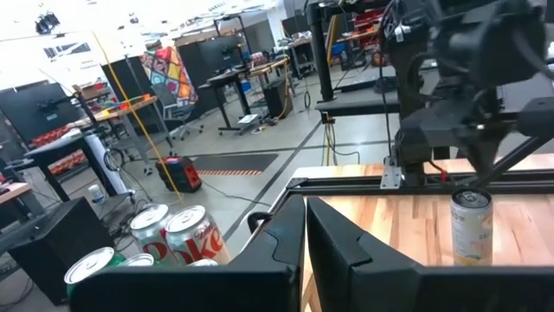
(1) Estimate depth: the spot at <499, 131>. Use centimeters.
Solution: Around 34.2 cm.
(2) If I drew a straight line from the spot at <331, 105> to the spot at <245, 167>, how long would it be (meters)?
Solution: 2.180 m or so.
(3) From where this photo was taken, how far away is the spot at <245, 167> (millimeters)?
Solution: About 3244 mm.
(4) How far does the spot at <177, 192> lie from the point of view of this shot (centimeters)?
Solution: Approximately 311.2 cm.
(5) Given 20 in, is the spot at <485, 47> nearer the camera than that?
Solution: yes
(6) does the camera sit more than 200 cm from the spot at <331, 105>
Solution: no
